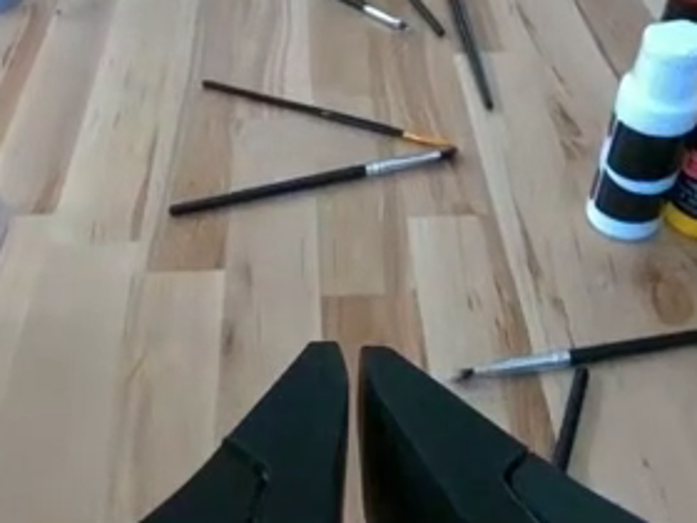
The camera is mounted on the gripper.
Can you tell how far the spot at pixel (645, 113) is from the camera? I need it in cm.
approximately 34.4cm
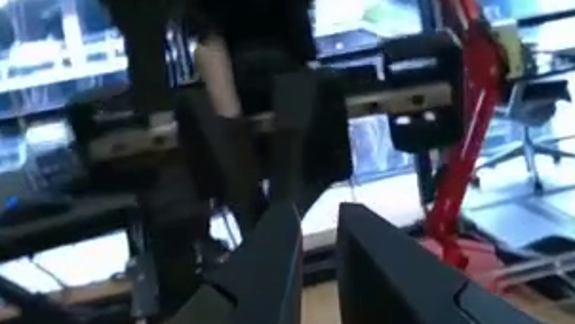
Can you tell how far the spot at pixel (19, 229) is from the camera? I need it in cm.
approximately 100.1cm
